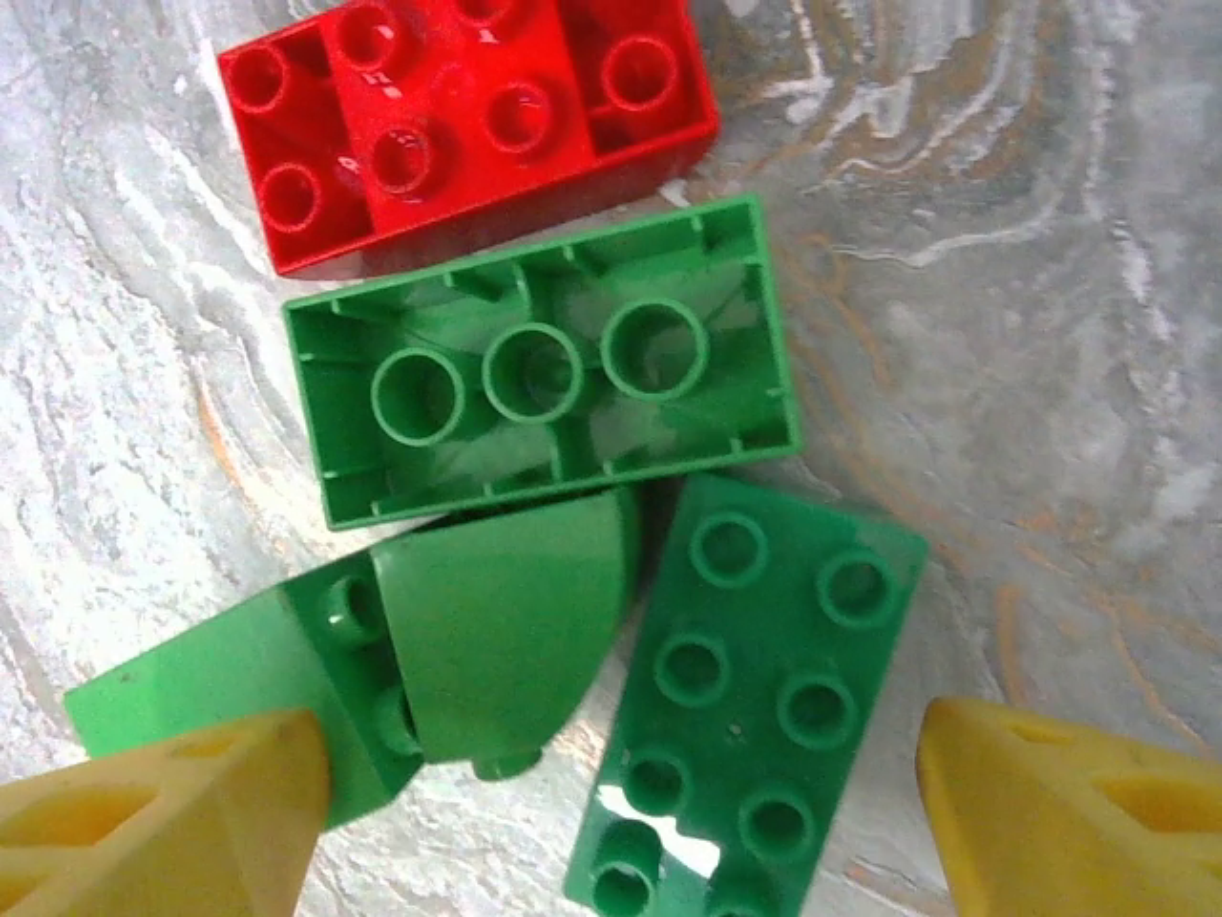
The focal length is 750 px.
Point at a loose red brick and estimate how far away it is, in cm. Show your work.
Position in the image: (459, 115)
Endpoints: (248, 171), (699, 48)
Span in pixels = sqrt((699 - 248)^2 + (171 - 48)^2) = 467 px
Real span: about 6.3 cm
Distance from the camera = focal length * real span / span in pixels = 750 * 6.3 / 467 = 10.1 cm
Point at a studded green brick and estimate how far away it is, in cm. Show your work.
Position in the image: (745, 746)
Endpoints: (625, 681), (857, 751)
Span in pixels = sqrt((857 - 625)^2 + (751 - 681)^2) = 242 px
Real span: about 3.1 cm
Distance from the camera = focal length * real span / span in pixels = 750 * 3.1 / 242 = 9.6 cm
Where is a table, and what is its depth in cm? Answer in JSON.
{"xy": [1070, 287], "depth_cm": 10.4}
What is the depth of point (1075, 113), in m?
0.102
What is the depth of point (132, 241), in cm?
12.7
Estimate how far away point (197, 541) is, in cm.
13.0
